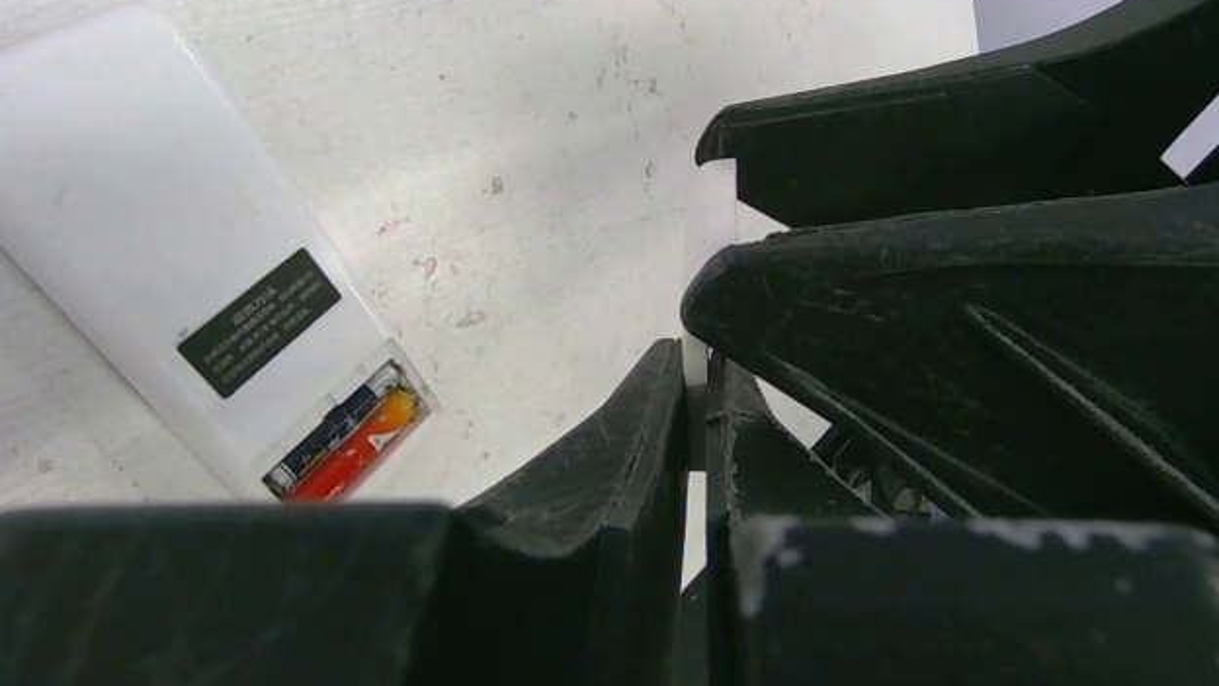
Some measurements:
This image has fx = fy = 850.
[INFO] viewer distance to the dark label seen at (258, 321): 20.1 centimeters
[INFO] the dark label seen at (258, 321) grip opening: 1.6 centimeters
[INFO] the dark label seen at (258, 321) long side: 3.6 centimeters
